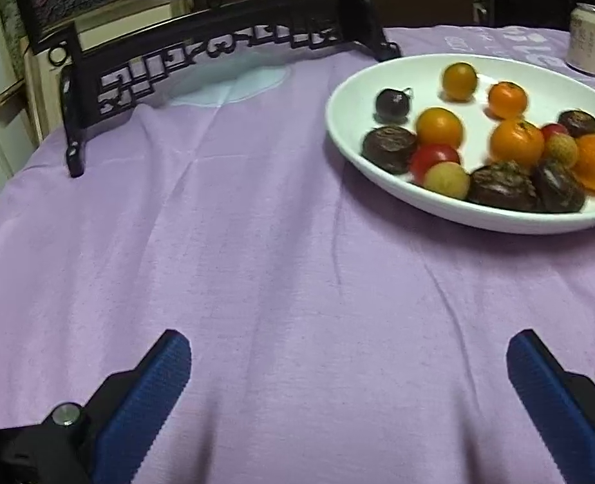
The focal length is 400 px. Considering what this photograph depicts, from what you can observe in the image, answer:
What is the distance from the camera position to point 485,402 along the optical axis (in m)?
0.15

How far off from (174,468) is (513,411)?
147mm

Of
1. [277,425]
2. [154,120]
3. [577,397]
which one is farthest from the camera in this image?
[154,120]

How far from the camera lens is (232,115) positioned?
0.38 meters

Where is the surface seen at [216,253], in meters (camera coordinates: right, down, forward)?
(-0.048, 0.007, 0.234)

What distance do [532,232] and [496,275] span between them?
3.0 centimetres

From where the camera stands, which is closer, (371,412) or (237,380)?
(371,412)

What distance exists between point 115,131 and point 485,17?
3.487ft

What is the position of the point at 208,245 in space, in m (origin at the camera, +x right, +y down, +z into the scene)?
(-0.055, 0.002, 0.240)

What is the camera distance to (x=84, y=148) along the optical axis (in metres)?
0.37

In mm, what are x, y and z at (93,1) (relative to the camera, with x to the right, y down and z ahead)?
(-714, -776, 1018)

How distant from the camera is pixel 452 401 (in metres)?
0.15

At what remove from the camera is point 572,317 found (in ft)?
0.54

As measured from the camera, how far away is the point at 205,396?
0.17 m

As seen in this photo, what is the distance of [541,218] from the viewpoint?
0.552 ft

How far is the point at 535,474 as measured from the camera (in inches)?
4.61

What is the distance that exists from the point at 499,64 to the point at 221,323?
0.35 meters

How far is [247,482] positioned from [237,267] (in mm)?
119

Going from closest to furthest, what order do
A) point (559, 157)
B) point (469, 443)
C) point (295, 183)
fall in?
point (469, 443) → point (559, 157) → point (295, 183)

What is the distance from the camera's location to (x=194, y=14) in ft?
1.20

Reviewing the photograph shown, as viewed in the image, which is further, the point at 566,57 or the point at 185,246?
the point at 566,57

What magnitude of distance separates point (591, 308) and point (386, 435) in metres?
0.13
